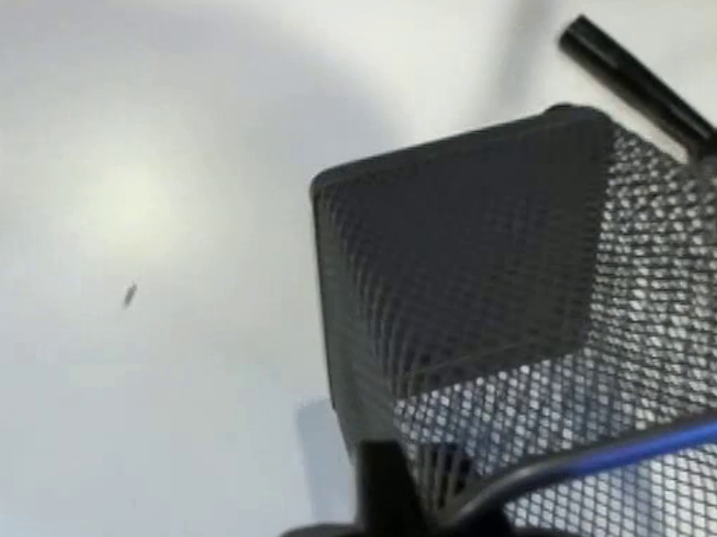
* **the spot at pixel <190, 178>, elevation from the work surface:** 0.0 cm
